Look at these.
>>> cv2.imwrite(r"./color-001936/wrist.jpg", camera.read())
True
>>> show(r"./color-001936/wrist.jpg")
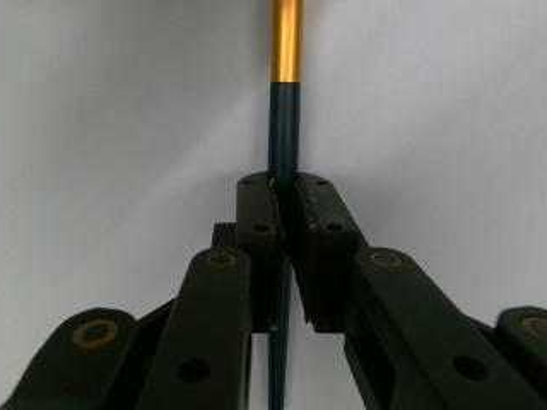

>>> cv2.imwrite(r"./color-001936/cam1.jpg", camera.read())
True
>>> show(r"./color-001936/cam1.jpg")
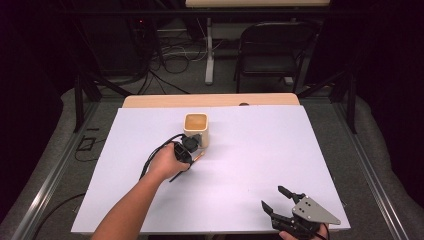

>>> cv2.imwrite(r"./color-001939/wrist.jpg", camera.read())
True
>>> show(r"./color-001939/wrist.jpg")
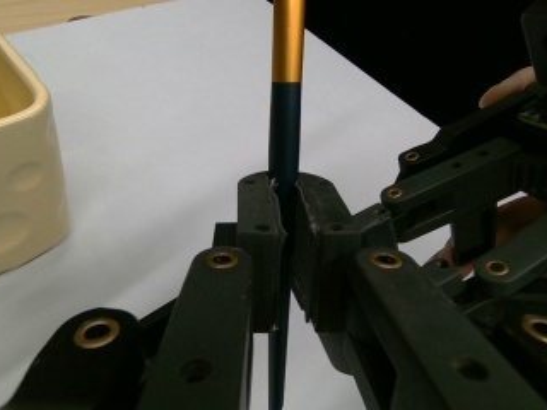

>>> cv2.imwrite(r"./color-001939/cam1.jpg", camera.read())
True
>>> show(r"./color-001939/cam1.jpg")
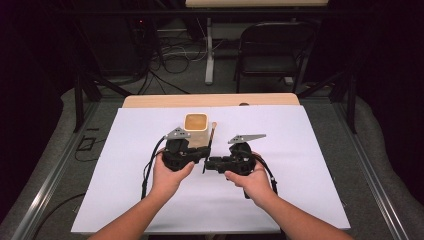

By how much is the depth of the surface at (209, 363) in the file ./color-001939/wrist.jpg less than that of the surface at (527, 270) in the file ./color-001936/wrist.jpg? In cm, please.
6.4cm
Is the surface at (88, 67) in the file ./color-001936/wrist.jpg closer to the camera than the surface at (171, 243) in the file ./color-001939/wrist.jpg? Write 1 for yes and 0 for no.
1
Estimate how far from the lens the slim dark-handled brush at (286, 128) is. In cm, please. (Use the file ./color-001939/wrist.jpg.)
8.7cm
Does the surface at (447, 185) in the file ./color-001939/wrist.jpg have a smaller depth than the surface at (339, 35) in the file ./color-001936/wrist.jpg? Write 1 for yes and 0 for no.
0
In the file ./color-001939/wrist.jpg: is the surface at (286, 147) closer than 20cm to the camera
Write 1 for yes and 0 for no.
1
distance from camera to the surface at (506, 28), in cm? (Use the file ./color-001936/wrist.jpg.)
9.5cm
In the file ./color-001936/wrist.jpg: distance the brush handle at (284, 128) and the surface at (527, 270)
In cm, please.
8.5cm
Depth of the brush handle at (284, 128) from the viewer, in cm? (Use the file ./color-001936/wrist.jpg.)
9.3cm
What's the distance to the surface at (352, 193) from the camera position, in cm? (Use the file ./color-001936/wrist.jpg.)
10.6cm
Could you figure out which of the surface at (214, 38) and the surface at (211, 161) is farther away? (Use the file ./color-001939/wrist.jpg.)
the surface at (214, 38)
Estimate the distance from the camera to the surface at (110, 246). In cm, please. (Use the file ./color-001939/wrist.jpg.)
23.6cm
